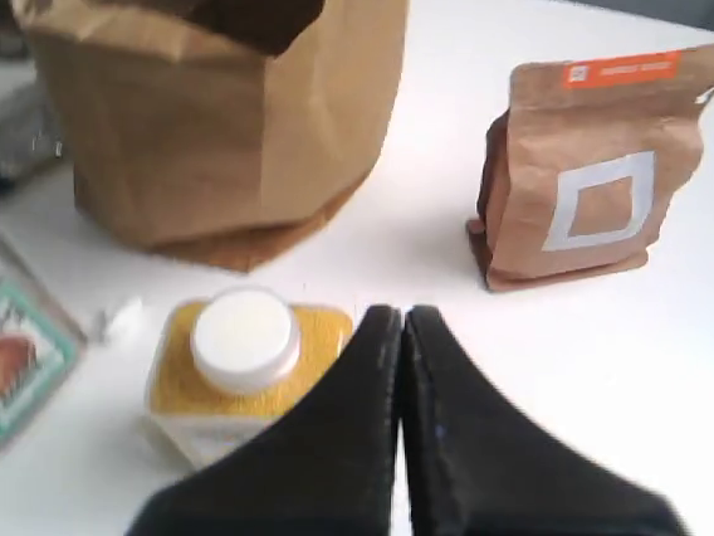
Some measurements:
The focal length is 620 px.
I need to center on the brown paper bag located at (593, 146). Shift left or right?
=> right
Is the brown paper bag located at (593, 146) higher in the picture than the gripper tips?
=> yes
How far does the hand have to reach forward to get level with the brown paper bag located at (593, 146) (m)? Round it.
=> 0.25 m
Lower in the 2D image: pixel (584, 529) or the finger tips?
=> pixel (584, 529)
